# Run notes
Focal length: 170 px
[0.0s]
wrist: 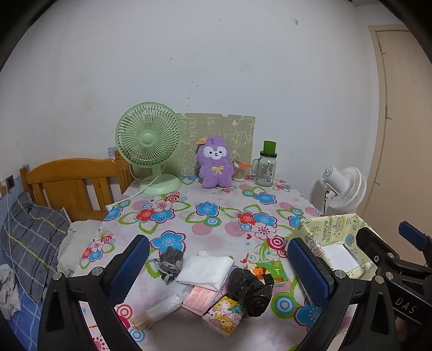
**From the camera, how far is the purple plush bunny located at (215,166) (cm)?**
63.7

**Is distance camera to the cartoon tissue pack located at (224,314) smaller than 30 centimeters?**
Yes

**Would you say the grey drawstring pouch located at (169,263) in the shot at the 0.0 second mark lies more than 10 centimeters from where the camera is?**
Yes

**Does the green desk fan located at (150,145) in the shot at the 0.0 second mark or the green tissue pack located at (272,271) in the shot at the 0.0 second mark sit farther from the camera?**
green desk fan

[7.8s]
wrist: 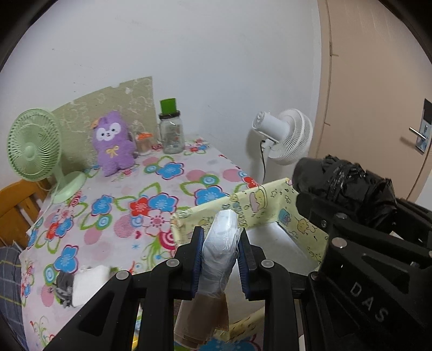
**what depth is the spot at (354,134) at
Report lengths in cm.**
73.1

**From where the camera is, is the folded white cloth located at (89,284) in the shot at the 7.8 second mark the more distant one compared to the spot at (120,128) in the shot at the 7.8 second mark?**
No

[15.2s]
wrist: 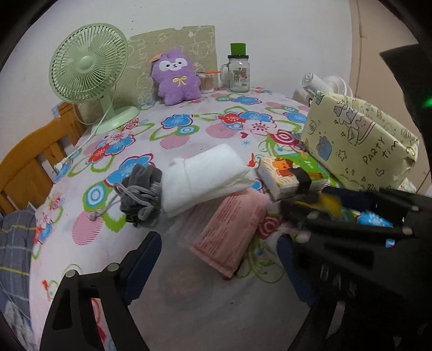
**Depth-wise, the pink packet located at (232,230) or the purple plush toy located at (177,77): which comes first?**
pink packet

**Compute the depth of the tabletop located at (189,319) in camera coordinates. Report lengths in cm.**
9.8

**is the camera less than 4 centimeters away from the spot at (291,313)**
No

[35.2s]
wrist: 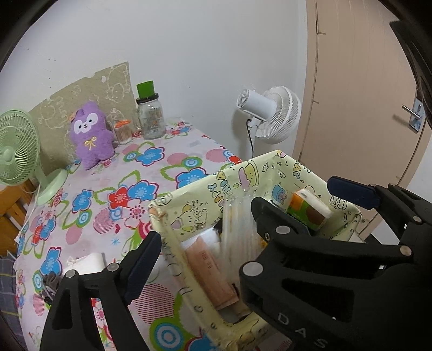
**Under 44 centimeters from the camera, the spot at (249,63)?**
No

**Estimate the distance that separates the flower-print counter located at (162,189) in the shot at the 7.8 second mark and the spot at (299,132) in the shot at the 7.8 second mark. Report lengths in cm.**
58.8

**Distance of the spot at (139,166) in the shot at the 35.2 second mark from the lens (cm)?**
38.6

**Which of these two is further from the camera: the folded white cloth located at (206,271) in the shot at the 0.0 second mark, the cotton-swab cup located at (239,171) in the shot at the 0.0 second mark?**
cotton-swab cup

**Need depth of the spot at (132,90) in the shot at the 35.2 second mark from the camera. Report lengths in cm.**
46.7

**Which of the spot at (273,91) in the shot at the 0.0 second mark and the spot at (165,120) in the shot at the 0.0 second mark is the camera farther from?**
spot at (273,91) in the shot at the 0.0 second mark

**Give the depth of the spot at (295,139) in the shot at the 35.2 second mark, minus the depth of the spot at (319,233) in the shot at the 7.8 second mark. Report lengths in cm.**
97.4

